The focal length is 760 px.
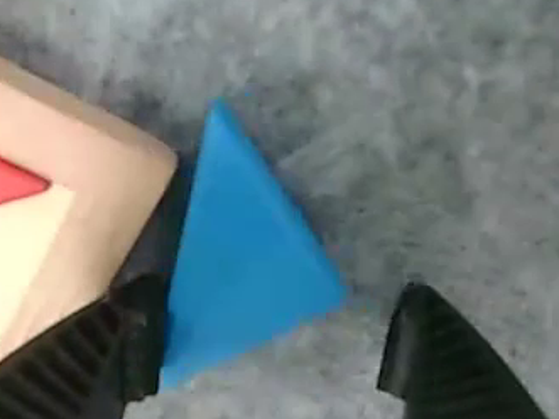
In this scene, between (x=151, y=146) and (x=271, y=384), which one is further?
(x=271, y=384)

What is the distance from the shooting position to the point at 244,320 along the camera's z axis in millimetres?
112

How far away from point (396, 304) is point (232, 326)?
2.4 cm

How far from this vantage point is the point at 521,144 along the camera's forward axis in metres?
0.109

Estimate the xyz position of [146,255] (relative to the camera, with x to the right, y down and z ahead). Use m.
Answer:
(-0.021, 0.007, 0.118)

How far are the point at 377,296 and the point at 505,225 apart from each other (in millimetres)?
21

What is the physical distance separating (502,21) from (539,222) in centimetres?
3.0

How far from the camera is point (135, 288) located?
11.0 cm

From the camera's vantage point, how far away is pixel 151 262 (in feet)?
0.388

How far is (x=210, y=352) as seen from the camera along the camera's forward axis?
0.114 metres

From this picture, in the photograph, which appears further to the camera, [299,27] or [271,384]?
[271,384]

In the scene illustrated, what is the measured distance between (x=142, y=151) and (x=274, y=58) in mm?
21

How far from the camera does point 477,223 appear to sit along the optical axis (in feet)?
0.374

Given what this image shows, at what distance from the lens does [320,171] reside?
0.109 meters

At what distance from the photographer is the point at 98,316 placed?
10.5 centimetres

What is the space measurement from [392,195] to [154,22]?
41 millimetres

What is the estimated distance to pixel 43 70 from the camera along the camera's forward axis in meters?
0.100

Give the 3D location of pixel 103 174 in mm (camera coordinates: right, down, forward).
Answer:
(-23, -4, 99)

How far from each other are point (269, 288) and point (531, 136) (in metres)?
0.041

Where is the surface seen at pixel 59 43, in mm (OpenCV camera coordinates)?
(-29, -22, 99)
